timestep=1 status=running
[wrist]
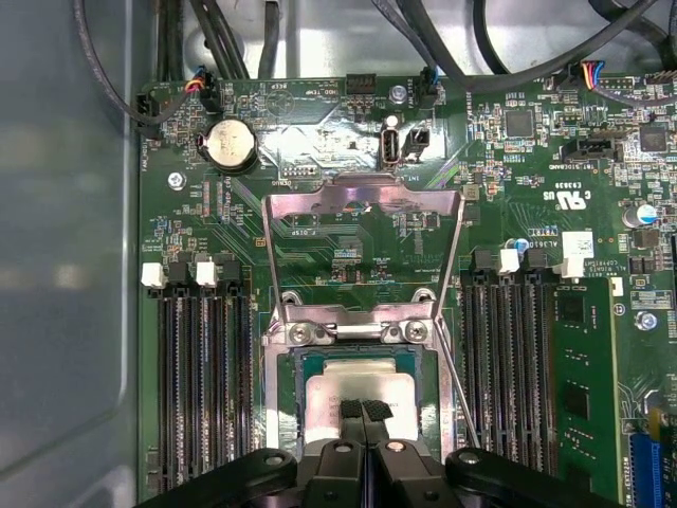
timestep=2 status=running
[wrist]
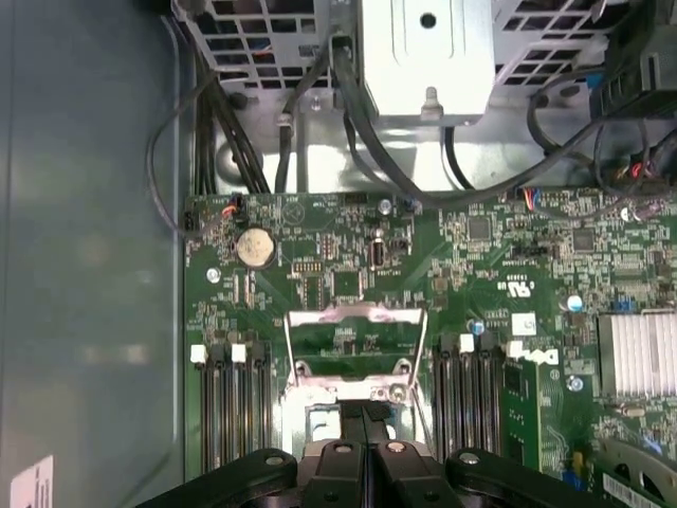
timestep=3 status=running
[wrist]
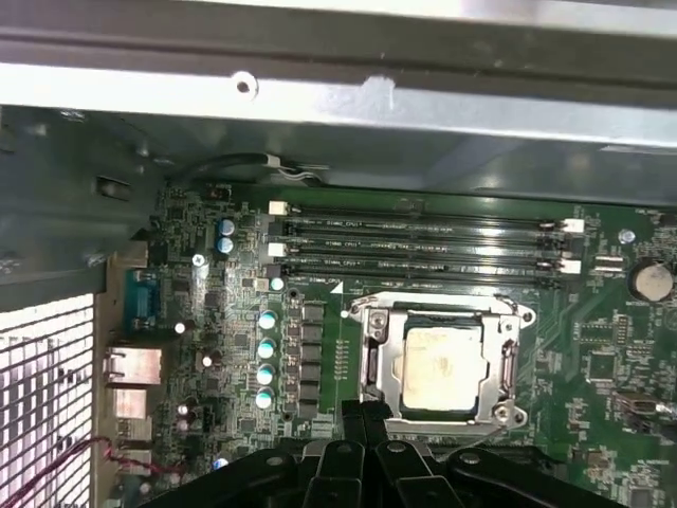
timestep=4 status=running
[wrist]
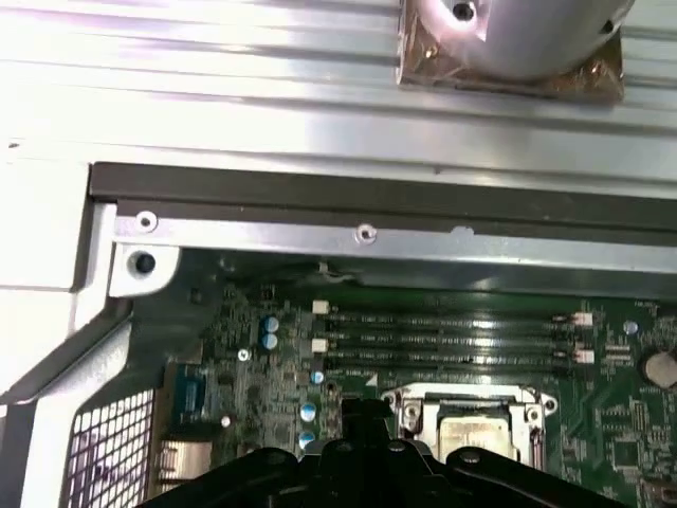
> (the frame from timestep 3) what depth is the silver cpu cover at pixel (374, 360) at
0.220 m, roughly.
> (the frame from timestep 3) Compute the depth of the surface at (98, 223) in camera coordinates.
0.139 m.
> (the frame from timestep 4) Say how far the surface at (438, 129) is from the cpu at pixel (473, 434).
The distance is about 0.194 m.
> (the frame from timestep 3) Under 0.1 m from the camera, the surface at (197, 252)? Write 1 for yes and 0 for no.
0
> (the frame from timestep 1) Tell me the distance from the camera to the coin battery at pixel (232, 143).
Approximately 0.172 m.
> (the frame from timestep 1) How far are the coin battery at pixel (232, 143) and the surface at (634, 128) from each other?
~0.172 m
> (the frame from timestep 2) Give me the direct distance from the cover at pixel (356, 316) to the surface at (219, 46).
I get 0.148 m.
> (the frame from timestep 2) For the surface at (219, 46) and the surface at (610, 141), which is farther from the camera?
The surface at (610, 141) is further.
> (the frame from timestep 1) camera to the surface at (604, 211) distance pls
Its depth is about 0.177 m.
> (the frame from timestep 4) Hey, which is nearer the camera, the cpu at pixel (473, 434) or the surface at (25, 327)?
That would be the surface at (25, 327).
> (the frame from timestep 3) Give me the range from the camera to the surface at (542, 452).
Maybe 0.224 m.
